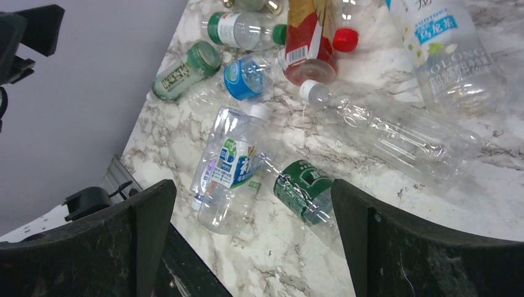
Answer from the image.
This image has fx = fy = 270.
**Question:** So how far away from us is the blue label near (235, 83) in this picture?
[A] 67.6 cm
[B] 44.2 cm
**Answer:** B

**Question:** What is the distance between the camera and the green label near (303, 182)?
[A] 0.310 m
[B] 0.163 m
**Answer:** A

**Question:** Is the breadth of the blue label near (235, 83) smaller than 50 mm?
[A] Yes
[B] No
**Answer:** B

